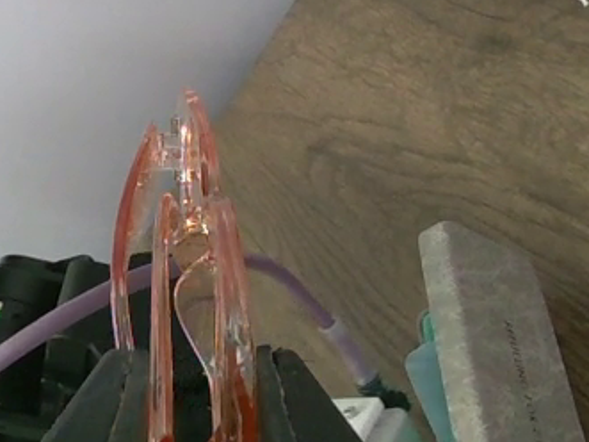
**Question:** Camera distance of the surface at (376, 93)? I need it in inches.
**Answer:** 23

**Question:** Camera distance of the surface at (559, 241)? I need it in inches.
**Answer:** 16

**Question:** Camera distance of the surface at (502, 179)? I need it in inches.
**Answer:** 18

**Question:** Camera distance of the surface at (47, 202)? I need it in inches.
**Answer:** 33

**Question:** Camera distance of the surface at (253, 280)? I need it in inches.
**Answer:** 24

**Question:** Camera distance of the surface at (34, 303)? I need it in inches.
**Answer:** 13

